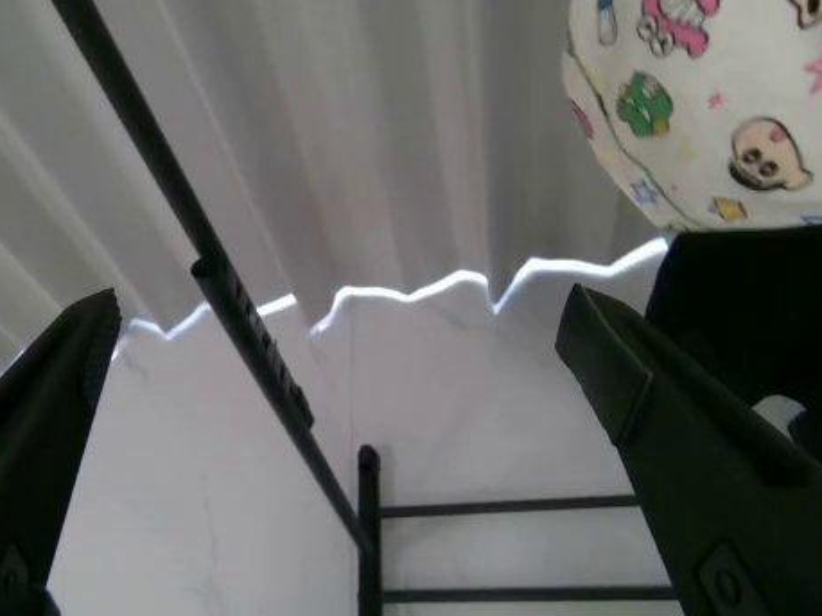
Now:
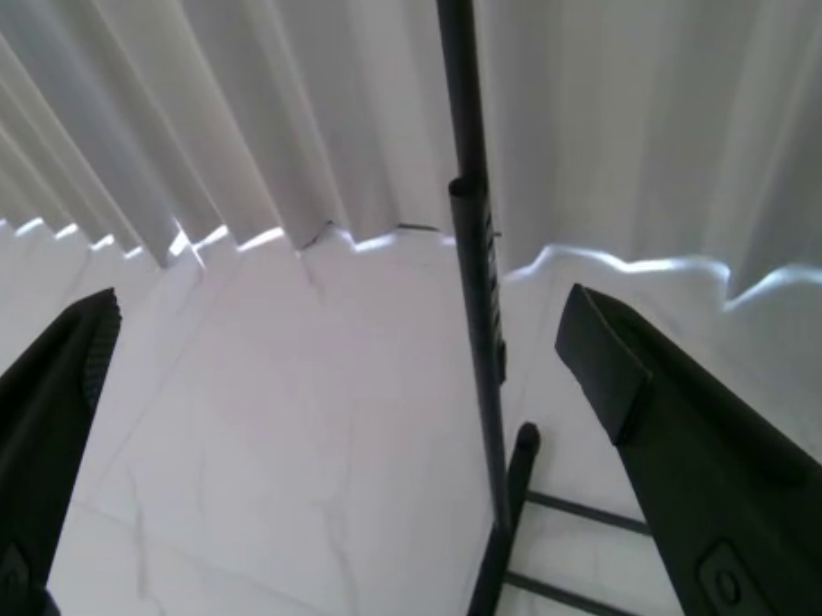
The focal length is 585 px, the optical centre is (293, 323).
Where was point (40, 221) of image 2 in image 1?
out of view
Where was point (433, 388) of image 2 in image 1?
[273, 440]
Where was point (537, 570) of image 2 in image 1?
[407, 580]
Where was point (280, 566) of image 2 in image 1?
out of view
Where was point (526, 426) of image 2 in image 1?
[364, 448]
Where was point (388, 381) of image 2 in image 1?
[230, 446]
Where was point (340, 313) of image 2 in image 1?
[167, 393]
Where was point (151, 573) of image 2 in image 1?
out of view
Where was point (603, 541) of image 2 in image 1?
[453, 531]
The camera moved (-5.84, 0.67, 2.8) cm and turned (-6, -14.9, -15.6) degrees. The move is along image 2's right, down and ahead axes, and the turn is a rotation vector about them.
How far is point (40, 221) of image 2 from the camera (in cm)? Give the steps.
In image 1: out of view, so can't triangulate
Estimated depth ≈ 197.0 cm
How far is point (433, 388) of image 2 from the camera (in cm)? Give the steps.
In image 1: (273, 440)
Lens distortion: small
Without the rotation = (273, 440) rotated by (6, 14.9, 15.6) degrees = (402, 390)
Parallax in x = 402 - 433 = -31 px
Pixels from centre = 402 - 293 = 109 px
Depth = (focal length × move right - pixels from centre × move ahead) / parallax = (585 × (-5.84) - 109 × 2.8) / (-31) = (-3416.4 - 305.2) / (-31) = -3721.6 / (-31) = 120.1 cm
